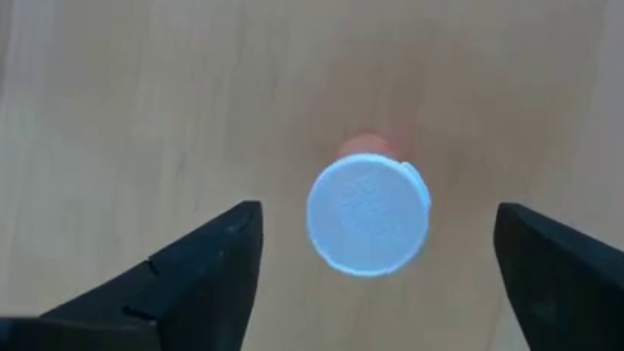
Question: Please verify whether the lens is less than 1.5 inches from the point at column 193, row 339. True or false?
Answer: False.

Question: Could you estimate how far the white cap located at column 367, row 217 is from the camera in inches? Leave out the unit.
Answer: 4.0

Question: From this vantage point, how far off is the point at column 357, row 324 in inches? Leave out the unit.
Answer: 6.9

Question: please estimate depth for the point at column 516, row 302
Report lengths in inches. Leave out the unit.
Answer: 3.8

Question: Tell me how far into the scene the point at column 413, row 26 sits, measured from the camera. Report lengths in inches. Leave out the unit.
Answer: 6.0

